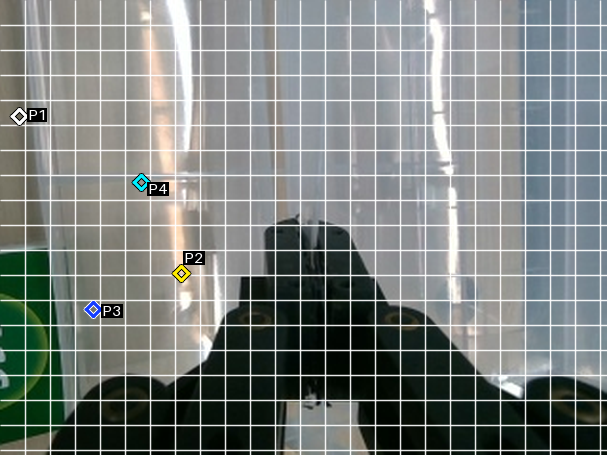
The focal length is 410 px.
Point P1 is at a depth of 228 mm.
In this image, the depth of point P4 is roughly 261 mm.
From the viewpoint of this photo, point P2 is 274 mm away.
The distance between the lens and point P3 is 251 mm.
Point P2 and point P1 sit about 137 mm from each other.
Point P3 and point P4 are 87 mm apart.
